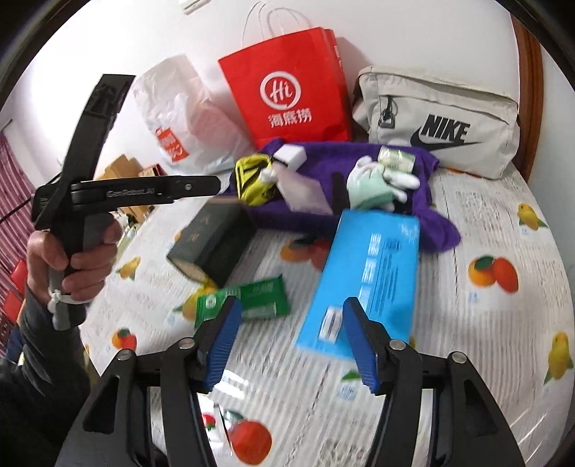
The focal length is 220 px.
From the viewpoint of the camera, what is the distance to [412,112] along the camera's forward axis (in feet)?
0.96

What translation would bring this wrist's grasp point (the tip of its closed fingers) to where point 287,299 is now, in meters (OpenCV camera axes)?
(-0.007, 0.028, 0.124)

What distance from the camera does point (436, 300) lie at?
196 mm

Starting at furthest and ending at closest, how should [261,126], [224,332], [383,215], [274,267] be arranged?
[261,126], [274,267], [383,215], [224,332]

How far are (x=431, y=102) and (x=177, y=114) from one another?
19.80 inches

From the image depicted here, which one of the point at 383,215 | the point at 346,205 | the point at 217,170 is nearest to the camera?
the point at 383,215

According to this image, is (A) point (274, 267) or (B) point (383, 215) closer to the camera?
(B) point (383, 215)

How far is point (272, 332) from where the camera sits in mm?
229

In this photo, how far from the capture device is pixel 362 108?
0.37m

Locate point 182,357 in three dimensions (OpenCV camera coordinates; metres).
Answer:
(-0.040, 0.041, 0.066)

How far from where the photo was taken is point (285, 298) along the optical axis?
9.84 inches

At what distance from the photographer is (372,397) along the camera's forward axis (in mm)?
156

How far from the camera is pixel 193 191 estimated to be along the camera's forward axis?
17.0 centimetres

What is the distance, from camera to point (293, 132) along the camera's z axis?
1.443 ft

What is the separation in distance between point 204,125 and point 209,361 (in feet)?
1.62

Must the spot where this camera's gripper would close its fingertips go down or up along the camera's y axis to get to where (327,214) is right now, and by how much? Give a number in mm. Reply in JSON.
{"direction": "up", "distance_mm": 73}

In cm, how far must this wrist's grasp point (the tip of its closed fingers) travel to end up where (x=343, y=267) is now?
7.9

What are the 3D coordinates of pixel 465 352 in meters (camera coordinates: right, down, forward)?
(0.172, 0.108, 0.150)

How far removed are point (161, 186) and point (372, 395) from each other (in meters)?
0.24

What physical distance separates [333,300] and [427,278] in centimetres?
12.7

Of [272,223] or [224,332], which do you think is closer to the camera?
[224,332]

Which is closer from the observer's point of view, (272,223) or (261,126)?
(272,223)

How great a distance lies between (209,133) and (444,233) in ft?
1.60

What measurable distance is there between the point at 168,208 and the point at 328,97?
0.46 metres

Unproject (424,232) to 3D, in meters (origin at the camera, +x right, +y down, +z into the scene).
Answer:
(0.151, -0.013, 0.221)

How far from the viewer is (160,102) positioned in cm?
35.0

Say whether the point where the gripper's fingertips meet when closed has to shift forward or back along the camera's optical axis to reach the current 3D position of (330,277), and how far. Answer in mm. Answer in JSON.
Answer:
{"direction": "forward", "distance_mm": 63}
